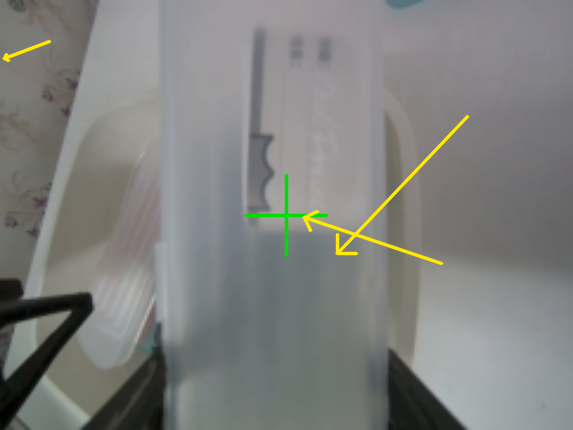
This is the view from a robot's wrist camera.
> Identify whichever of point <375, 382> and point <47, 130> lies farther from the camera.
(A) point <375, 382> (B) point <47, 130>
(B) point <47, 130>
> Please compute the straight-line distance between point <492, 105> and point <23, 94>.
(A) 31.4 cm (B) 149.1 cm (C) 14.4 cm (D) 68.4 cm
(D) 68.4 cm
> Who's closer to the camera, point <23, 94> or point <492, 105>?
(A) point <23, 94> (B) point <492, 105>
(B) point <492, 105>
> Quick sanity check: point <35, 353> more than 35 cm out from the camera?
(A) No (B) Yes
(A) No
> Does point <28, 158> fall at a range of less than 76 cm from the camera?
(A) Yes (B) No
(A) Yes
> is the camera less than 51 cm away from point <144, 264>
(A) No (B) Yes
(B) Yes
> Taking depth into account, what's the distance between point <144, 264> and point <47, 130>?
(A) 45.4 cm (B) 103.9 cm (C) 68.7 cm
(A) 45.4 cm
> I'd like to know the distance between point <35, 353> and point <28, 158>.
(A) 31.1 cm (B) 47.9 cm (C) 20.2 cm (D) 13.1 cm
(B) 47.9 cm
